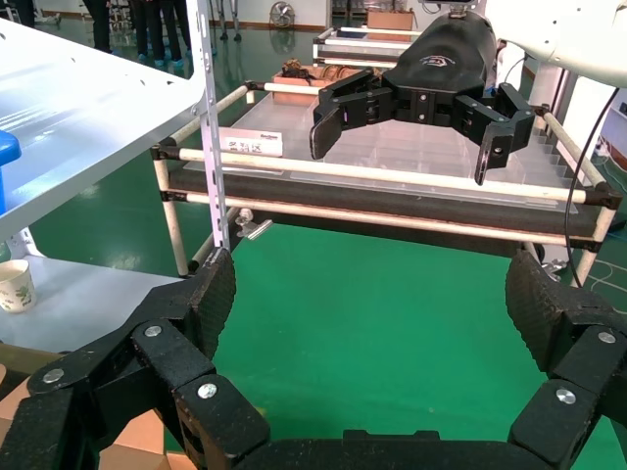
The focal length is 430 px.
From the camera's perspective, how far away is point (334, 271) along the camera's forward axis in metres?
0.744

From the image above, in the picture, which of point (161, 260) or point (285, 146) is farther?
point (161, 260)

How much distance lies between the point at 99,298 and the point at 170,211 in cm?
36.0

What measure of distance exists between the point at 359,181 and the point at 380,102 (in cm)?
78.3

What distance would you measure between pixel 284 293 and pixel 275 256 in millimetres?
102

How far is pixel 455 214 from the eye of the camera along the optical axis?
988 mm

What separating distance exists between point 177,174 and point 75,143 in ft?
2.117

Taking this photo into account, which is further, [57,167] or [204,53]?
[204,53]

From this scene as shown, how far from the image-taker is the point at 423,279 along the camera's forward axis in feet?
2.388

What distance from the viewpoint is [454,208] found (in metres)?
0.996

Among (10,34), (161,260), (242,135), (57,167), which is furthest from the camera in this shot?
(161,260)

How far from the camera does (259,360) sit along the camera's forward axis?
1.921 ft

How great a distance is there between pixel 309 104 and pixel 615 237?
78.25 inches

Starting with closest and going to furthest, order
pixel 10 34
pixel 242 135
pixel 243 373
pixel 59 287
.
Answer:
pixel 243 373
pixel 10 34
pixel 59 287
pixel 242 135

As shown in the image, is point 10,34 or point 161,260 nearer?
point 10,34

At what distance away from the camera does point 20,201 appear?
1.266 feet

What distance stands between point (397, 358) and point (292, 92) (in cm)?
126.0

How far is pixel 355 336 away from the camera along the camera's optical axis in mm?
621

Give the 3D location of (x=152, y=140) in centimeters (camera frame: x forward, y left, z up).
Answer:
(55.3, 20.0, 11.8)

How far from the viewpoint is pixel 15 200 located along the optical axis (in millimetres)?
386

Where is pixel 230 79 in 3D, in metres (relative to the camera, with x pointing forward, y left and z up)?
(4.014, 0.753, 1.431)

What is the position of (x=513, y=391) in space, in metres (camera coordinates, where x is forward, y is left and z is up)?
(0.540, -0.266, -0.208)

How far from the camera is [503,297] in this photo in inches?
27.11
